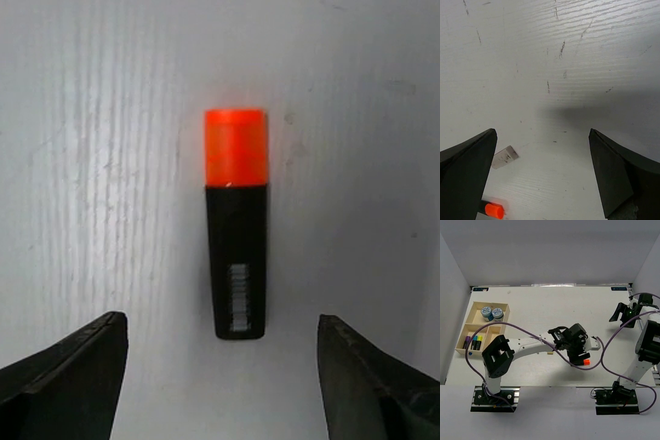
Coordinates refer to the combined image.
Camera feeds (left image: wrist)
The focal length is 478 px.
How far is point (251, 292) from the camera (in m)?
0.218
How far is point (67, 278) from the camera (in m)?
0.227
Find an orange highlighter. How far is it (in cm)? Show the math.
Pixel: (236, 224)
Endpoints: (236, 108), (236, 339)
Span in pixels = 339 − 108 = 231 px
Actual span ≈ 10.3 cm
Distance = focal length × actual span ÷ span in pixels = 478 × 10.3 ÷ 231 = 21.3 cm
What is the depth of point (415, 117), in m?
0.215
